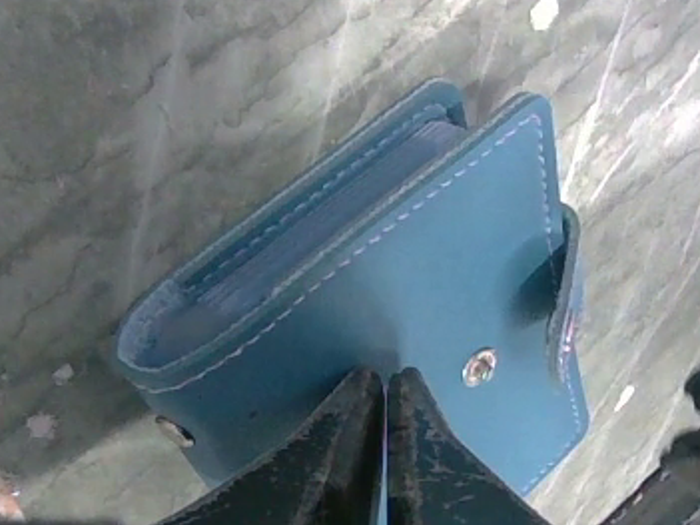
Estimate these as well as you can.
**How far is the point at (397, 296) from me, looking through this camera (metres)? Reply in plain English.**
The point at (397, 296) sits about 0.139 m away.

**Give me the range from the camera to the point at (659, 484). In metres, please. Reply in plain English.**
0.349 m or so.

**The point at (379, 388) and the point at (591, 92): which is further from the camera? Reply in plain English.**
The point at (591, 92) is farther.

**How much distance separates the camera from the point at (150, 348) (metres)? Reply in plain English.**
Estimated at 0.126 m.

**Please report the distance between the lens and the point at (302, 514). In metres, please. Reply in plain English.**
It's 0.084 m away.

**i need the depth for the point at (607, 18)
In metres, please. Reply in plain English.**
The camera is 0.173 m from the point at (607, 18).

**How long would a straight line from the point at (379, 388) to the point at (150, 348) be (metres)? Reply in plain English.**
It's about 0.037 m.

